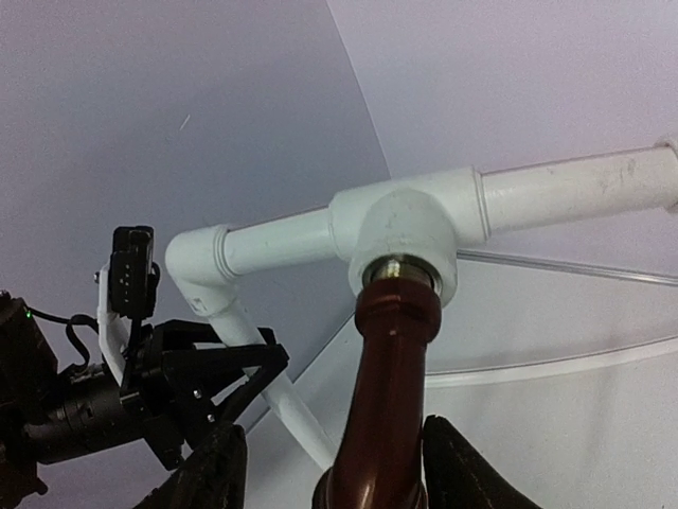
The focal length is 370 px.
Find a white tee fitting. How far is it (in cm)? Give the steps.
Pixel: (408, 225)
Opposite edges: (358, 237), (456, 251)
Size in the image = √((456 - 358)² + (251 - 237)²) = 99 px
Physical size ≈ 3.7 cm
Distance from the camera = focal length × physical size / size in the image = 370 × 3.7 / 99 = 13.8 cm
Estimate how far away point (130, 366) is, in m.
0.19
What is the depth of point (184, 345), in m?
0.25
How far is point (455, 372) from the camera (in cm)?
50.9
